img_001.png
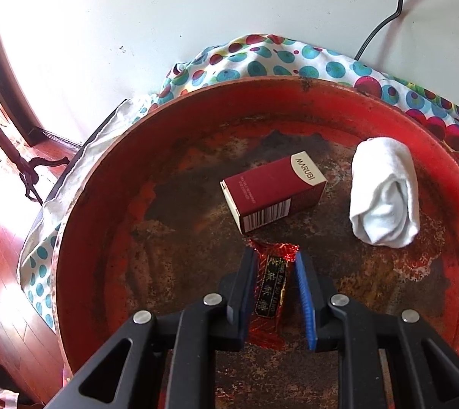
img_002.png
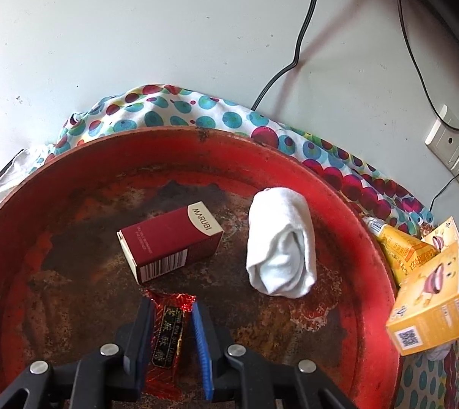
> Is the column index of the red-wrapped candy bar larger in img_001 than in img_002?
yes
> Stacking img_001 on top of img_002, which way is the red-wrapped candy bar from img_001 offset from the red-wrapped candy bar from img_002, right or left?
right
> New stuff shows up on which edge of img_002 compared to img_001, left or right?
right
